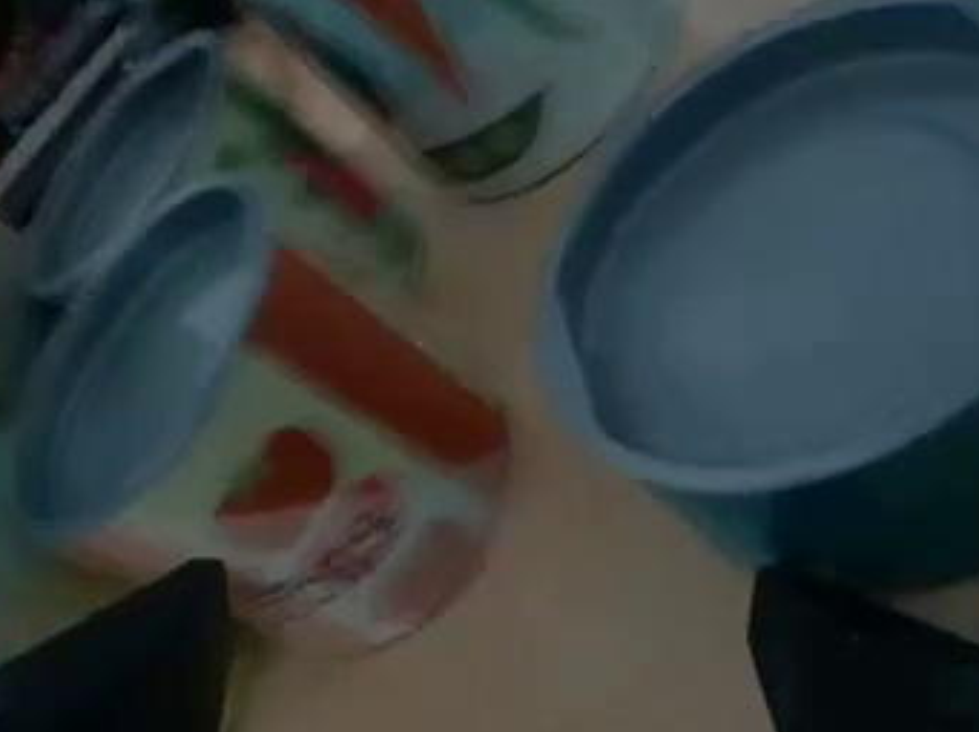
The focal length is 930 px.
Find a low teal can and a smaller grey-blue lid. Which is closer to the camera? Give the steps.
Low teal can: pixel (859, 331), depth ~ 9.8 cm
Smaller grey-blue lid: pixel (144, 345), depth ~ 16.2 cm
Depths: 9.8 < 16.2
Closer to the camera: low teal can
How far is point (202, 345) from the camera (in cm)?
14.9
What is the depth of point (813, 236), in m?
0.107
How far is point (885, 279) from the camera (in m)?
0.099
